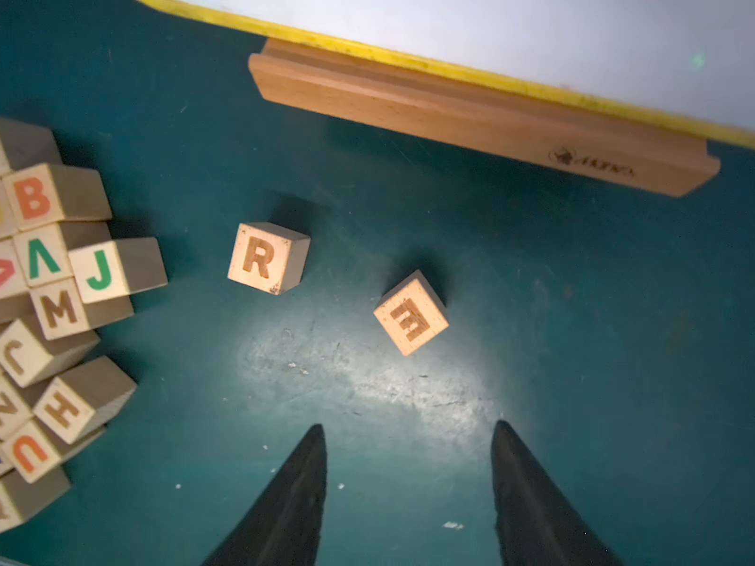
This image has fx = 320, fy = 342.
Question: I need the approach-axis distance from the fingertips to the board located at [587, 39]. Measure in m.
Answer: Looks like 0.086m.

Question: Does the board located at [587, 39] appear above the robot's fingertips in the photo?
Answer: Yes.

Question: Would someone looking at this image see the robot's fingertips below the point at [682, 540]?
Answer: No.

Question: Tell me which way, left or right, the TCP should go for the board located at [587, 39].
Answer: Right, as far as I can tell.

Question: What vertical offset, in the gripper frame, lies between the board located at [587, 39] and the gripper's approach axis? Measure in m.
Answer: 0.108m up.

